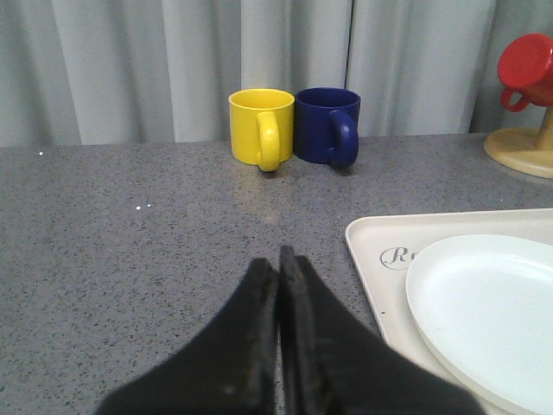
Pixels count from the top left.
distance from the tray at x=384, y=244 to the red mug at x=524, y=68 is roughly 10.7 in
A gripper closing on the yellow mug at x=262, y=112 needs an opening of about 3.3 in.
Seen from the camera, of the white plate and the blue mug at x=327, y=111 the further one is the blue mug.
